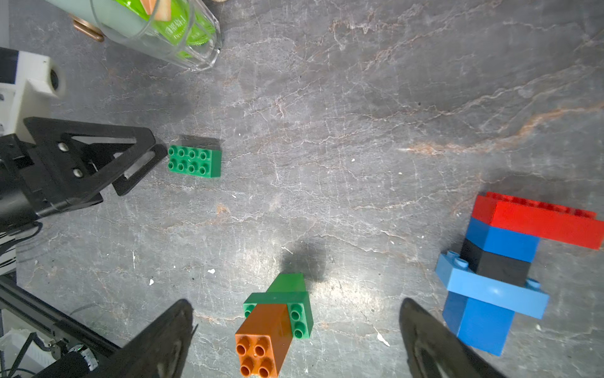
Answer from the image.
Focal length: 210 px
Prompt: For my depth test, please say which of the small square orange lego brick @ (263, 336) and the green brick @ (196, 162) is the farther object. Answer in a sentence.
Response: Of the small square orange lego brick @ (263, 336) and the green brick @ (196, 162), the more remote from the camera is the green brick.

